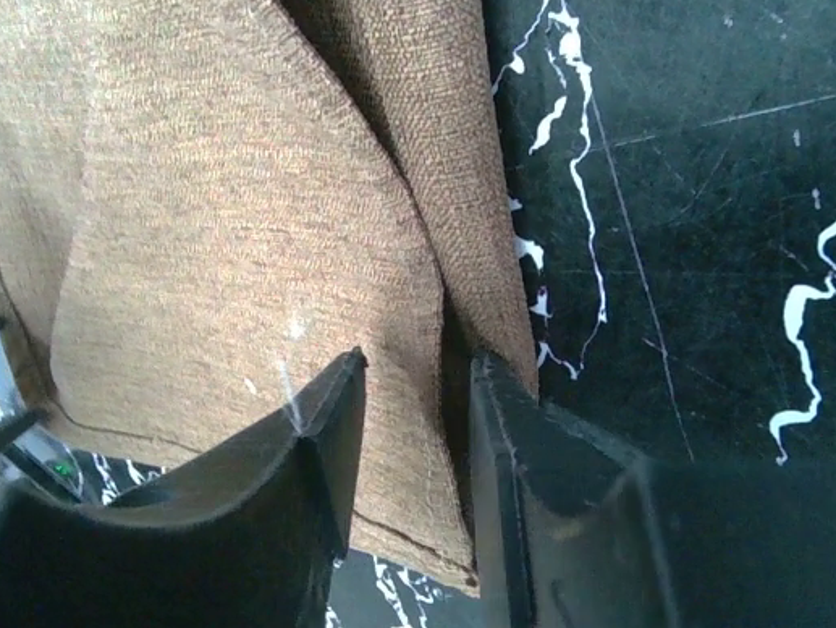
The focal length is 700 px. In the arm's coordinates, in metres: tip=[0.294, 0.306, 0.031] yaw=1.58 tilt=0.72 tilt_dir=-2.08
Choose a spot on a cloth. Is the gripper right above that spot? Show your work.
Cloth: at (198, 52)
Going straight down, the gripper lands at: (420, 361)
Gap right in the picture: about -0.059 m
Gap up in the picture: about 0.058 m
Picture right, in the arm's axes = (cos(yaw), sin(yaw)) = (cos(1.58), sin(1.58)) = (-0.009, 1.000)
Picture up, in the arm's axes = (-sin(yaw), cos(yaw)) = (-1.000, -0.009)
Move = gap right * picture right + gap up * picture up = -0.059 * (-0.009, 1.000) + 0.058 * (-1.000, -0.009) = (-0.057, -0.060) m
Goal = tip + move = (0.294, 0.306) + (-0.057, -0.060) = (0.237, 0.246) m
Distance to move = sqrt((-0.057)^2 + (-0.060)^2) = 0.083 m
Lined up (within 0.02 m)? 0.083 >= 0.02, so no
